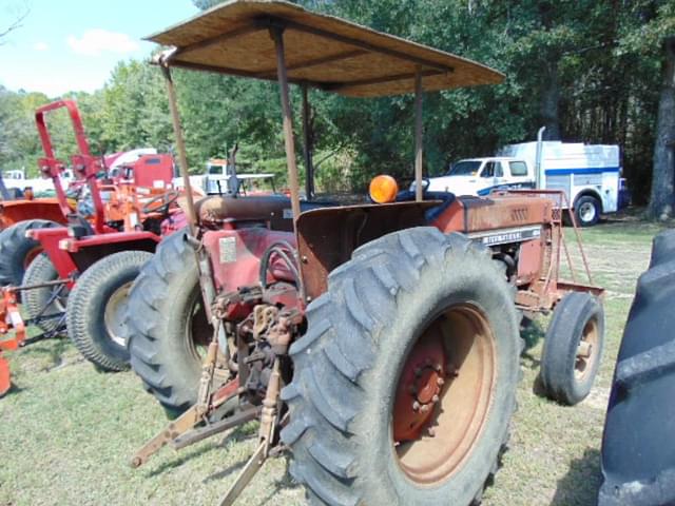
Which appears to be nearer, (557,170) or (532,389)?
(532,389)

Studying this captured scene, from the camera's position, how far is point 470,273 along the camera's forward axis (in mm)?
2209

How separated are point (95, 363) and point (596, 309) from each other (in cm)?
407

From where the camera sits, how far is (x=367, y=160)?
716 inches

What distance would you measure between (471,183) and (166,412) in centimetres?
1105

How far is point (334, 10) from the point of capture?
1473 centimetres

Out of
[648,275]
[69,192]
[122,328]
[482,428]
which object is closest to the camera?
[648,275]

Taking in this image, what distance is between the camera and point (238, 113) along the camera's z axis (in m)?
18.8

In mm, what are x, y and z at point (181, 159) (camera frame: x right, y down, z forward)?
(-805, -483, 2686)

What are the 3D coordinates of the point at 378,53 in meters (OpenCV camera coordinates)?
(0.20, -1.01, 2.62)

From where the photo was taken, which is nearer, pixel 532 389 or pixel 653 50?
pixel 532 389

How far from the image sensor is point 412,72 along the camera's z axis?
10.5ft

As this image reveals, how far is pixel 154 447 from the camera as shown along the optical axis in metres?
2.51

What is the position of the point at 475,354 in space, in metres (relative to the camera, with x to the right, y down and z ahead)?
(0.67, 0.50, 2.54)

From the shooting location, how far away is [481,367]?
2527mm

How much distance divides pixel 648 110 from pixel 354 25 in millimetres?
19946

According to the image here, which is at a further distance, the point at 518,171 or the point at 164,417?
the point at 518,171

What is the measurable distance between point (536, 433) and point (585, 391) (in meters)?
0.66

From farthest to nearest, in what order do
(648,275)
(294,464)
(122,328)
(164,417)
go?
(122,328), (164,417), (294,464), (648,275)

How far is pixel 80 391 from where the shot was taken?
4.12m

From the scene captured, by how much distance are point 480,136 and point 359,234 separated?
14.8m

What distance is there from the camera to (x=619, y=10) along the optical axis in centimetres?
1260

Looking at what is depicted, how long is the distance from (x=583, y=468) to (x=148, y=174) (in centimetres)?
823
